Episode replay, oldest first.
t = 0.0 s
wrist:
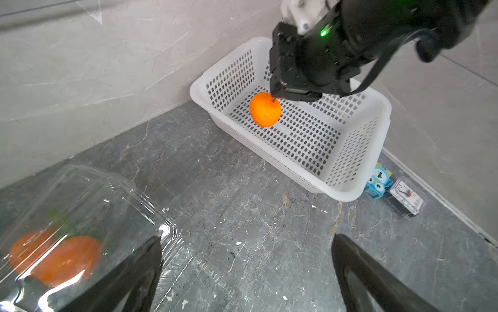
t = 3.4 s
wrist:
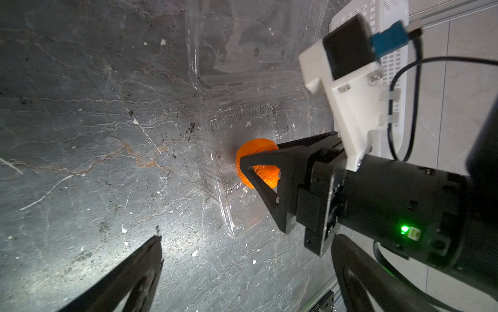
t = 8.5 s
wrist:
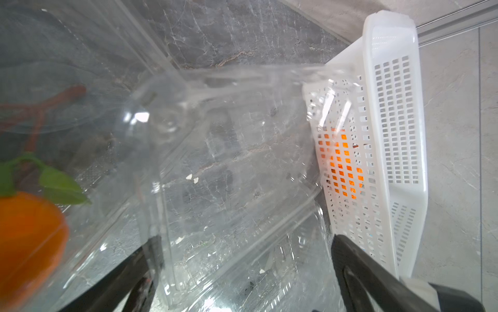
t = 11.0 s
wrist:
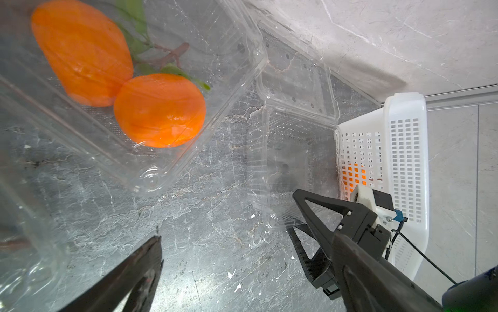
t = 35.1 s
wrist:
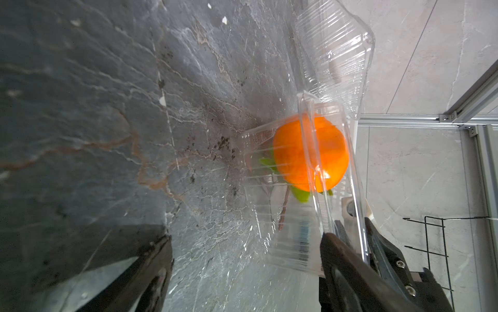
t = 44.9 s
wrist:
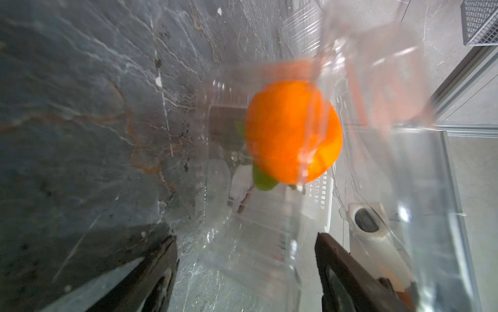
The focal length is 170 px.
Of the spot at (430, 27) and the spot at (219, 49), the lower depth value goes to the spot at (219, 49).
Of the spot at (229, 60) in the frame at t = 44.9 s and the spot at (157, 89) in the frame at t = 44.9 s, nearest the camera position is the spot at (157, 89) in the frame at t = 44.9 s.
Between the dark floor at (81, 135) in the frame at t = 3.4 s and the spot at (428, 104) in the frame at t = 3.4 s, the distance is 30 inches.
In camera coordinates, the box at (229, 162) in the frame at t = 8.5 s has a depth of 8 inches.
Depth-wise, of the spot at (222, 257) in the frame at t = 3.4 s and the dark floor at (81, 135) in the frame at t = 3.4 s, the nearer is the dark floor at (81, 135) in the frame at t = 3.4 s.
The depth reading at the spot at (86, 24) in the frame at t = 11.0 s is 4 inches.
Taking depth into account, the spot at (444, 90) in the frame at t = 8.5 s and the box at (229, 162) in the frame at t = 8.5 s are 20 inches apart.
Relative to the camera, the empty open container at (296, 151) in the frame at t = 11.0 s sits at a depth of 12 inches.
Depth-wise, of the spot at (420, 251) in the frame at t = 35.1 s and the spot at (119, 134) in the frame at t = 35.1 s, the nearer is the spot at (119, 134) in the frame at t = 35.1 s.
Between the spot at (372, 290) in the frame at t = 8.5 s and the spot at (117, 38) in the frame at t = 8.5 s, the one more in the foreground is the spot at (372, 290) in the frame at t = 8.5 s.
